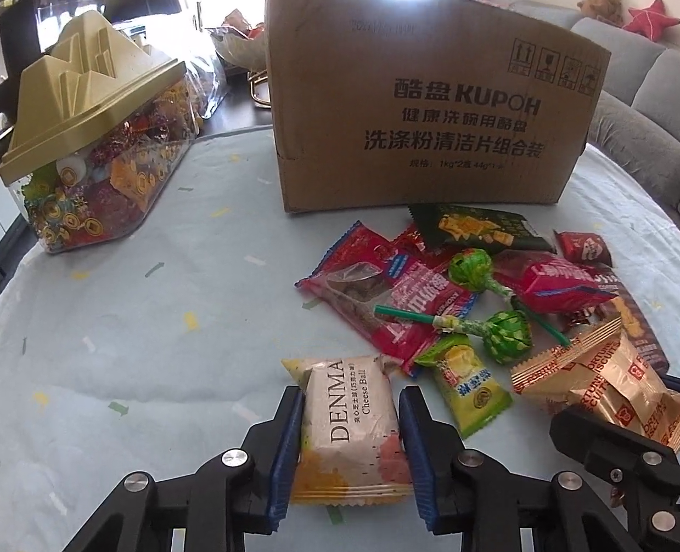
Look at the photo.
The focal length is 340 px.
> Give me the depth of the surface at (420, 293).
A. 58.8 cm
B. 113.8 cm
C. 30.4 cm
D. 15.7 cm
D.
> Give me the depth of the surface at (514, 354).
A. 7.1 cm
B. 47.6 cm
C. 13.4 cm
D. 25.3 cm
C.
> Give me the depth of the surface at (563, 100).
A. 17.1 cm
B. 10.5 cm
A.
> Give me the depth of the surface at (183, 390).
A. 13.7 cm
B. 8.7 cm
A.
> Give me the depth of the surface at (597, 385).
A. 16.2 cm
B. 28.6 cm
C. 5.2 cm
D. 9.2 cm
D.
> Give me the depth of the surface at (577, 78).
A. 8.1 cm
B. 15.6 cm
B.
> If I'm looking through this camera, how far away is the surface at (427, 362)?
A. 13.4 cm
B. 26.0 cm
A.
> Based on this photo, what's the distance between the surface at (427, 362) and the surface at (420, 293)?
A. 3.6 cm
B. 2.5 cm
A.
